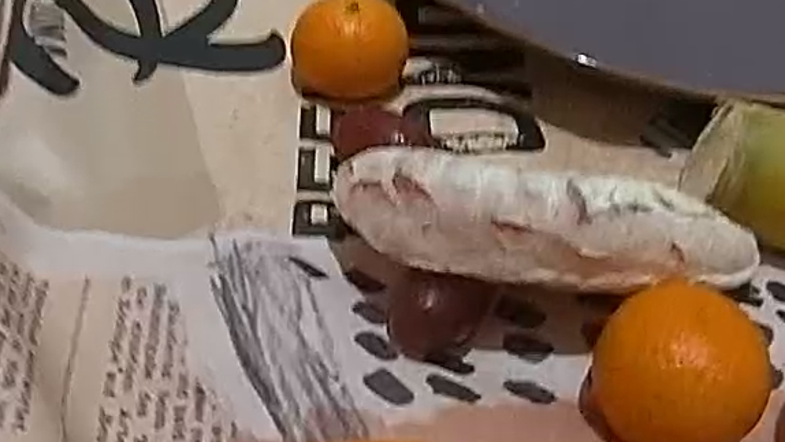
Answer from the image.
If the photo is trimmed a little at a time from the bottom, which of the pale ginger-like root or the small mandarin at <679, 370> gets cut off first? The small mandarin.
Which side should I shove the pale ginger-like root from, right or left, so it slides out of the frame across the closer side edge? Left.
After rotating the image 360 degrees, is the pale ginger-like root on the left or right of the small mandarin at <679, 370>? Left.
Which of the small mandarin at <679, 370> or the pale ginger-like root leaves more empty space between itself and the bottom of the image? The pale ginger-like root.
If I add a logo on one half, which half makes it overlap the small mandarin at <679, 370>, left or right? Right.
